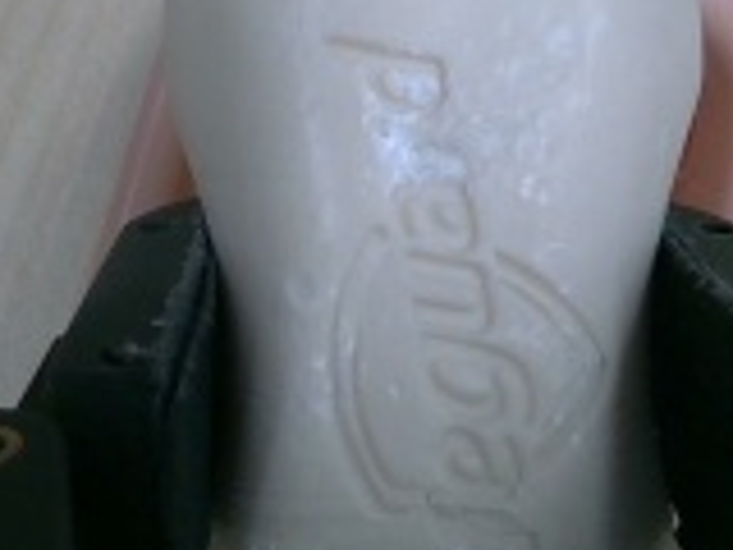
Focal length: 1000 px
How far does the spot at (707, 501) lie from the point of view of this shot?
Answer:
7.9 cm or so.
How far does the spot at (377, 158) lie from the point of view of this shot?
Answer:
7.3 cm or so.
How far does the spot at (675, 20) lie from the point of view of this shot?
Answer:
8.0 cm or so.
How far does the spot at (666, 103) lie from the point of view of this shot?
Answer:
7.9 cm or so.
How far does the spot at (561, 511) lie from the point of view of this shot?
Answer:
7.2 cm or so.
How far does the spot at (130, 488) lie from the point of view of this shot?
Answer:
7.0 cm or so.
